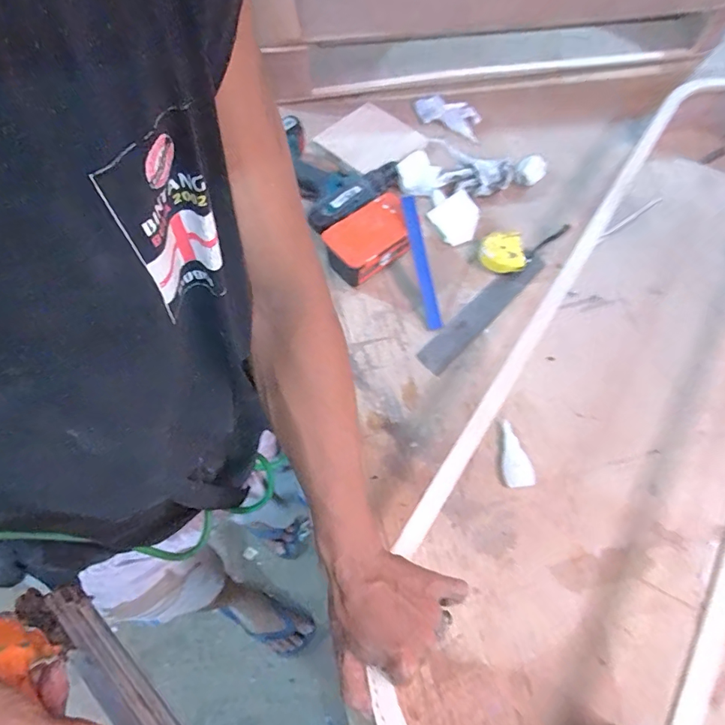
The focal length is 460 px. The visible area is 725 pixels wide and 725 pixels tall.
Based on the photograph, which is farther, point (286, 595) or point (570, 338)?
point (286, 595)

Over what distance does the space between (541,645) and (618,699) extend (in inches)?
3.49

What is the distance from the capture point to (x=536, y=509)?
1.882 ft

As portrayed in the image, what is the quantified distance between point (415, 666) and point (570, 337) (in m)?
0.500

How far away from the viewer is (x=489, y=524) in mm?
561

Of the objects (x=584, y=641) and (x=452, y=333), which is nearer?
(x=584, y=641)

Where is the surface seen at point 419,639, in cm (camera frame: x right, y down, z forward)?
(4.8, 23.2, 38.2)

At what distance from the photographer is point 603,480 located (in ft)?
1.923

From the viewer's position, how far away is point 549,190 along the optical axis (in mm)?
823

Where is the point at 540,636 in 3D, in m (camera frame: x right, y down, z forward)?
(0.199, 0.305, 0.508)

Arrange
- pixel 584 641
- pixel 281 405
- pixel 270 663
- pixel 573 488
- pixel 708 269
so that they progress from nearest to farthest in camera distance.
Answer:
pixel 281 405, pixel 584 641, pixel 573 488, pixel 708 269, pixel 270 663

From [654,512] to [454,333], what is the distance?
342 mm

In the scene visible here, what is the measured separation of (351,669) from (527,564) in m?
0.257

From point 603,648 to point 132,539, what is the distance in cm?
51.8

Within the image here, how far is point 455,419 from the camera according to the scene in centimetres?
61.7

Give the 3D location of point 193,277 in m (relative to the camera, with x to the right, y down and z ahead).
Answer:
(-0.111, -0.056, 0.299)

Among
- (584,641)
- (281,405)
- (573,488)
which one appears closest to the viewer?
(281,405)

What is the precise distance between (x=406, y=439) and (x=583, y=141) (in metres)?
0.705

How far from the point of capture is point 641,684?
0.495m

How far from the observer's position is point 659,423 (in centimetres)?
62.3

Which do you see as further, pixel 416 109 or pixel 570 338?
pixel 416 109

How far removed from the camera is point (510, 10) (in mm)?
919

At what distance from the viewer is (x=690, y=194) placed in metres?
0.827
